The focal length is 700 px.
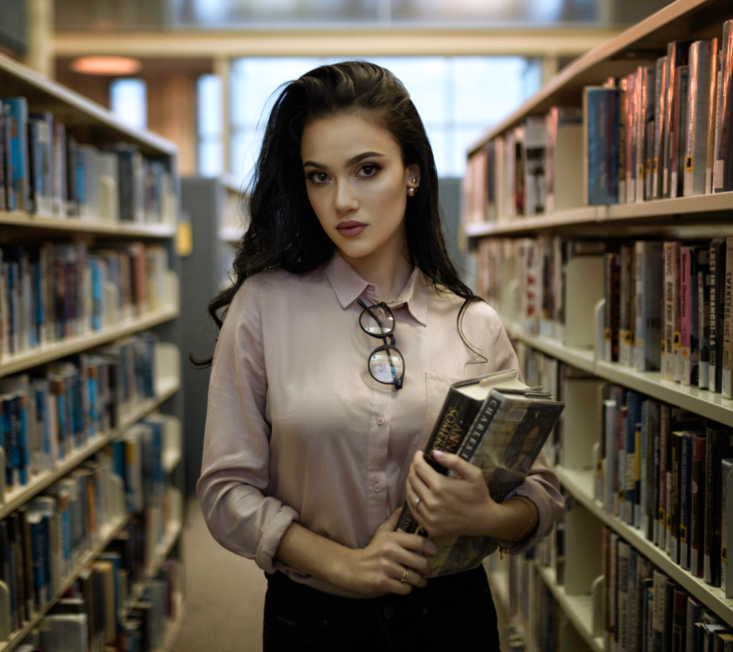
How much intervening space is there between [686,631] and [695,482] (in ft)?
0.96

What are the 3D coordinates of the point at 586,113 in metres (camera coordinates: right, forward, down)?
(0.50, 1.59, -0.48)

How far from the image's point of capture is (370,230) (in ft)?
3.81

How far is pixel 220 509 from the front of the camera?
1.13 m

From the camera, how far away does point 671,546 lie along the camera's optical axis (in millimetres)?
1320

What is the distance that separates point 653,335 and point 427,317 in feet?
1.80

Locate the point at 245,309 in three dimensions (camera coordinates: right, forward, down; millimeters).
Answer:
(-202, 1170, -28)

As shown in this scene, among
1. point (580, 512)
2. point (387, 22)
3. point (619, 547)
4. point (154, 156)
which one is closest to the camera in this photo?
point (619, 547)

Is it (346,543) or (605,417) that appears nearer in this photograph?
(346,543)

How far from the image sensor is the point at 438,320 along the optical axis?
1236mm

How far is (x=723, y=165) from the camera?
111 centimetres

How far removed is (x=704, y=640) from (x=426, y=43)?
587 cm

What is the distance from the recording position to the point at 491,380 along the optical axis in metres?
1.00

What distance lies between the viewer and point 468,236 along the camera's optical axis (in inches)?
143

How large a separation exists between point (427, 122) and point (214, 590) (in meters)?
4.43

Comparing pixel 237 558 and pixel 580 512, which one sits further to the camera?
pixel 237 558

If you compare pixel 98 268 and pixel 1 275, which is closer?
pixel 1 275

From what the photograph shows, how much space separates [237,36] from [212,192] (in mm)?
2600

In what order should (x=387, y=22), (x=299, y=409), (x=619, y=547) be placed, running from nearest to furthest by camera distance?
(x=299, y=409) < (x=619, y=547) < (x=387, y=22)

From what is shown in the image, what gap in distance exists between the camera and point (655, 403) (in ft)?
4.70

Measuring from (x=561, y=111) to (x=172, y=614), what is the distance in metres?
2.47

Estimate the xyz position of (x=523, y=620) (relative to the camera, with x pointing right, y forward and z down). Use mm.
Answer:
(563, 2512, 1055)

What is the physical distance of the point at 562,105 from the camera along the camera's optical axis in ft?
7.02
